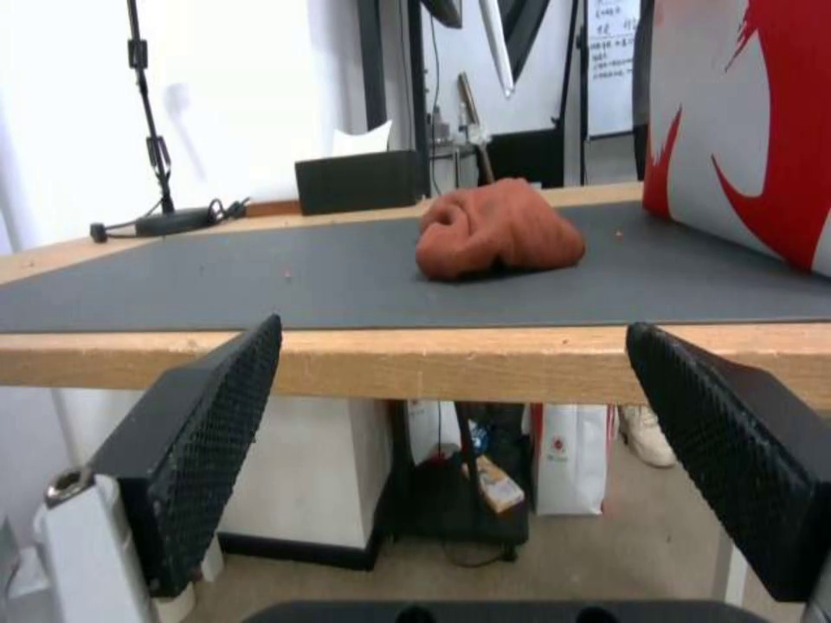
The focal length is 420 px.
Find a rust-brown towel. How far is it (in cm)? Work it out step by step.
Location: (498, 223)
Opposite edges: (420, 236), (565, 220)
Span in pixels = sqrt((565 - 420)**2 + (236 - 220)**2) = 146 px
True span ~ 11.3 cm
Depth = focal length * true span / span in pixels = 420 * 11.3 / 146 = 32.5 cm
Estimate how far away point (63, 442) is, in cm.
124.2
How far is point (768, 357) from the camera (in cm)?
18.9
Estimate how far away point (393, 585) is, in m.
1.123
